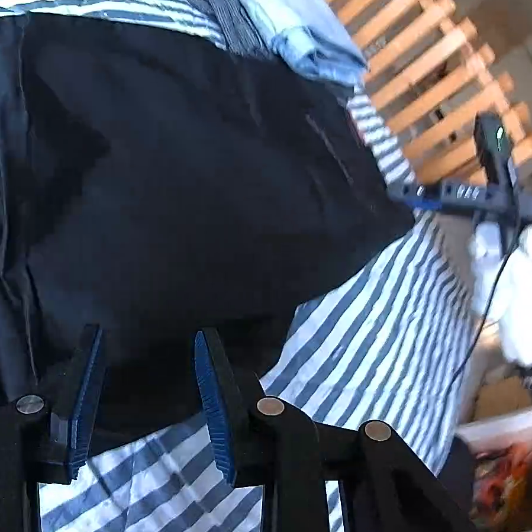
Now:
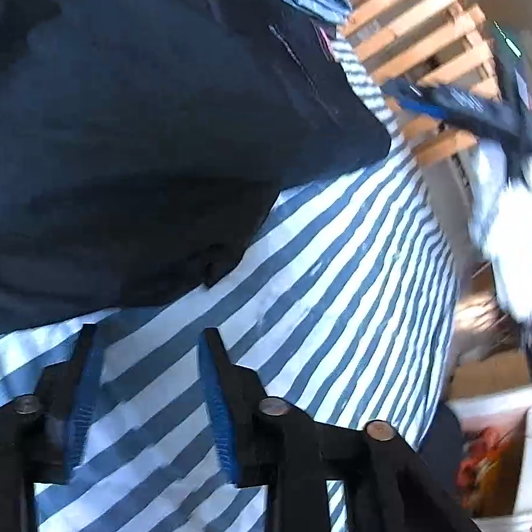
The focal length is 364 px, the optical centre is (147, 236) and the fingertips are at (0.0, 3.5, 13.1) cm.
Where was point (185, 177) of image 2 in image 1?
[228, 309]
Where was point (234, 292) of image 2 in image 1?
[271, 386]
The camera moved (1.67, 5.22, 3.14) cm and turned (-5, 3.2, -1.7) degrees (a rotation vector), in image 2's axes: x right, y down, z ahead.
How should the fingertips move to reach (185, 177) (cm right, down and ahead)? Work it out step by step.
Match in image 1: (228, 309)
Lens distortion: small
Corrected for the turn = (228, 309) rotated by (5, -3.2, 1.7) degrees = (204, 278)
Disparity in y = 278 - 177 = 101 px
Pixels from centre = 278 - 236 = 42 px
Depth = (focal length · move down - pixels from centre · move ahead) / disparity = (364 · 5.22 - 42 · 3.14) / 101 = (1900.08 - 131.88) / 101 = 1768.2 / 101 = 17.5 cm
Right of the camera = (x - centre x) · depth / focal length = (185 - 147) · 17.5 / 364 = 1.8 cm
Down from the camera = (y - centre y) · depth / focal length = (177 - 236) · 17.5 / 364 = -2.8 cm
Offset = (right, down, depth) - fingertips = (1.8, -2.8, 17.5) - (0.0, 3.5, 13.1) = (1.8, -6.3, 4.4) cm
Between the fingers? no
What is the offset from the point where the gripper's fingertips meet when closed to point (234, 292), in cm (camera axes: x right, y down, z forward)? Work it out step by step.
Match in image 1: (271, 386)
Lens distortion: too large to triangulate
Estimated depth ≈ 19.6 cm
Right of the camera = (x - centre x) · depth / focal length = (234 - 147) · 19.6 / 364 = 4.7 cm
Down from the camera = (y - centre y) · depth / focal length = (292 - 236) · 19.6 / 364 = 3.0 cm
Offset = (right, down, depth) - fingertips = (4.7, 3.0, 19.6) - (0.0, 3.5, 13.1) = (4.7, -0.5, 6.5) cm
Between the fingers? no
